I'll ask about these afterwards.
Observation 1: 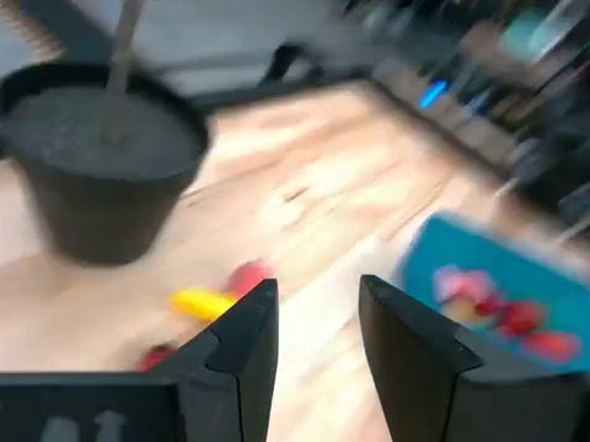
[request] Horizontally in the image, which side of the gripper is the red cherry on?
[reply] right
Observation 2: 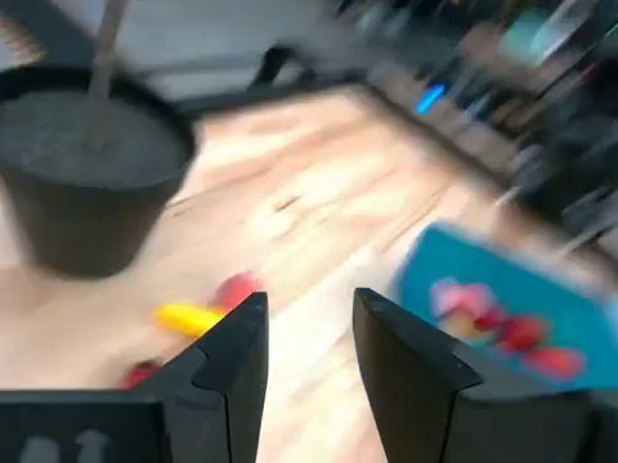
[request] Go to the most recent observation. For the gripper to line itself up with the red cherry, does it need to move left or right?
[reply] right
